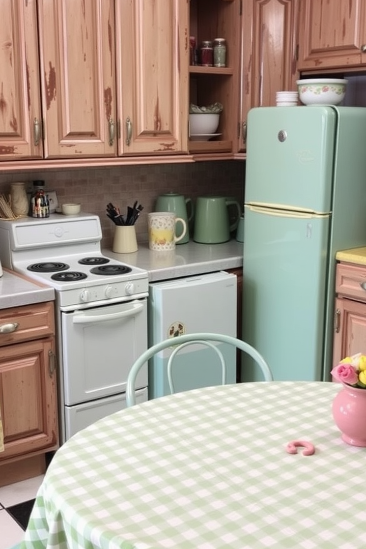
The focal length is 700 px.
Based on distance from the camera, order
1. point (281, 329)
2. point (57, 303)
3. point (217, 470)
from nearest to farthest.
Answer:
point (217, 470)
point (57, 303)
point (281, 329)

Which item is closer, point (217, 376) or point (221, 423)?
point (221, 423)

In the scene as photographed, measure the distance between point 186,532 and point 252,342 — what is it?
7.65 ft

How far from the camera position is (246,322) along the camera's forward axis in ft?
11.7

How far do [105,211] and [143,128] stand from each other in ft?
1.86

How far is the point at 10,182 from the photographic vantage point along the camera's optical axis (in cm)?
333

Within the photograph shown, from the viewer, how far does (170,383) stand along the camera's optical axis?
2.17m

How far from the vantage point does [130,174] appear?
373 cm

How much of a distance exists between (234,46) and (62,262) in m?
1.42

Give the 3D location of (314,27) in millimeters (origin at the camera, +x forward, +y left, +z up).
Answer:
(3513, -658, 1237)

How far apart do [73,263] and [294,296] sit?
1.05 m

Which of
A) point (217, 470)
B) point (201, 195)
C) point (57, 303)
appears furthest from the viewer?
point (201, 195)

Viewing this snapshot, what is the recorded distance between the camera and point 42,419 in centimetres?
292

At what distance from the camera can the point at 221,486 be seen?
4.65 ft

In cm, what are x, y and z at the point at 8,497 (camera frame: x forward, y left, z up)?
(286, 71, -91)

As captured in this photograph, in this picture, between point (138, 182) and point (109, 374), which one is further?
point (138, 182)

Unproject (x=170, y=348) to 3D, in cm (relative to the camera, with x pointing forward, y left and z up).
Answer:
(316, 6, -33)

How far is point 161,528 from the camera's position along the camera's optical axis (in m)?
1.26

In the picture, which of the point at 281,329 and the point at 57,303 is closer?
the point at 57,303

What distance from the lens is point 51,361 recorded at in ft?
9.48

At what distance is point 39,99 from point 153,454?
190cm

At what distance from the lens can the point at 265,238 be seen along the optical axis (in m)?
3.39

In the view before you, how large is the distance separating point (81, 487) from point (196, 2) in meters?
3.03
